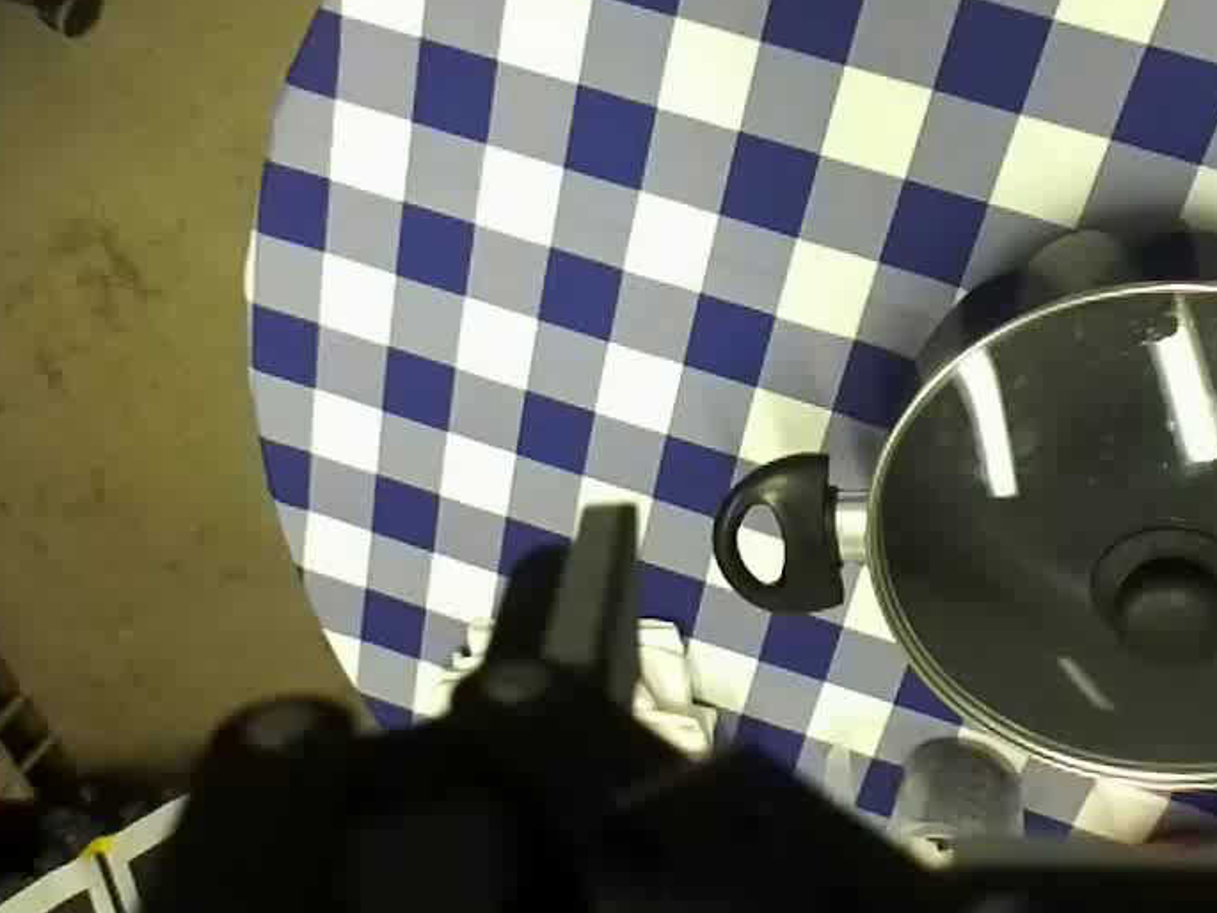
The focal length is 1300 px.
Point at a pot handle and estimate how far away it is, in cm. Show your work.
Location: (787, 485)
Edge pixels: (713, 540), (835, 530)
Apparent size = sqrt((835 - 713)**2 + (540 - 530)**2) = 122 px
Actual size ~ 5.5 cm
Depth = focal length * actual size / apparent size = 1300 * 5.5 / 122 = 58.6 cm
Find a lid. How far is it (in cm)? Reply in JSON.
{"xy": [1143, 462], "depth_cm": 52.9}
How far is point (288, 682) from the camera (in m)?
1.956
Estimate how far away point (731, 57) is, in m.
0.601
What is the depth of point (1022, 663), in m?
0.596
